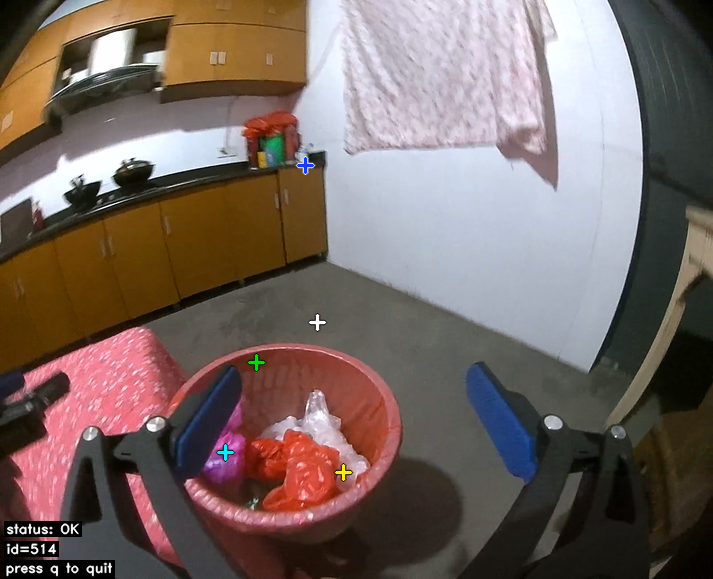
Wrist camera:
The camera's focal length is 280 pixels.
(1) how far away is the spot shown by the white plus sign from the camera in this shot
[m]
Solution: 1.380 m
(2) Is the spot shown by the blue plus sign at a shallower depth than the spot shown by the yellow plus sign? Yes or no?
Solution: no
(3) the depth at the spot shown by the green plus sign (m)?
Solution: 0.385 m
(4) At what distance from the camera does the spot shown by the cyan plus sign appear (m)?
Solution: 0.249 m
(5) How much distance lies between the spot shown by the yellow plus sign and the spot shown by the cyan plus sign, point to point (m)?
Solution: 0.137 m
